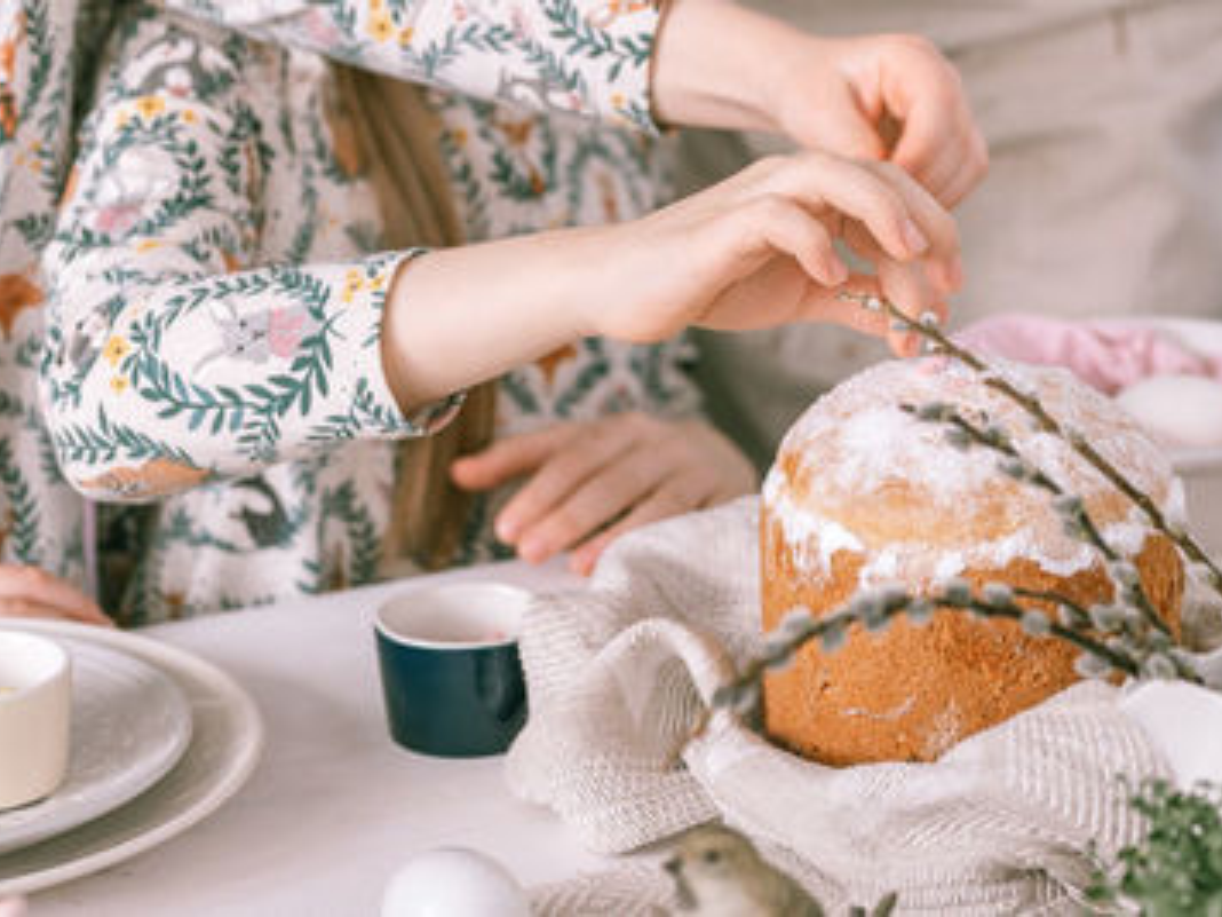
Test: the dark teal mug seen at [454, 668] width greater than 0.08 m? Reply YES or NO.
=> NO.
